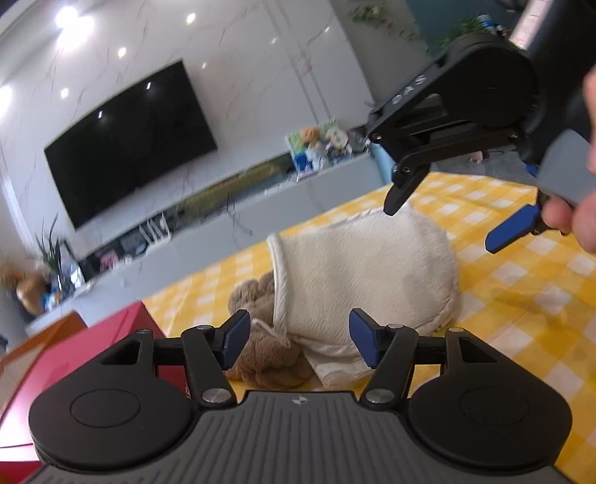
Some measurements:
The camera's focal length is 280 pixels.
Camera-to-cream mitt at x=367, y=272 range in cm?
18.8

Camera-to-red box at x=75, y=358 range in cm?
10.9

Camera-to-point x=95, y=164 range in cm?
140.2

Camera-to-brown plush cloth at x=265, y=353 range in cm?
17.6

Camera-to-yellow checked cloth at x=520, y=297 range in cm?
17.2

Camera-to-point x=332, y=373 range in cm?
15.9

